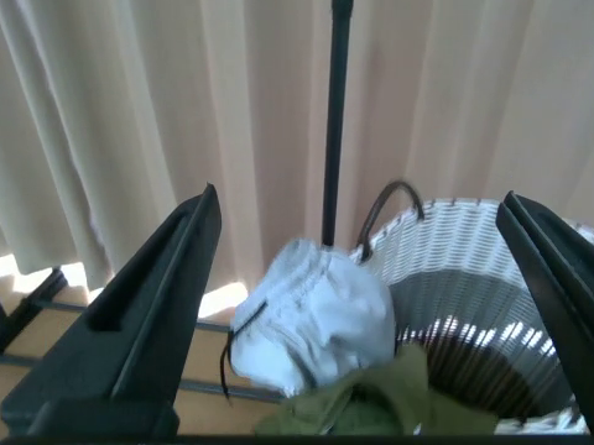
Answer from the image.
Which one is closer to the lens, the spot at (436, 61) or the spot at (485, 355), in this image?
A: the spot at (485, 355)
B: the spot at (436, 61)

B

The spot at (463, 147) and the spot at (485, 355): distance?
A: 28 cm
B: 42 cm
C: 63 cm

B

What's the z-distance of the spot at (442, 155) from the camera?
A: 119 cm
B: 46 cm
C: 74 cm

C

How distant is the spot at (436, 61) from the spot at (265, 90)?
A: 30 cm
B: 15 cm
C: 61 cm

A

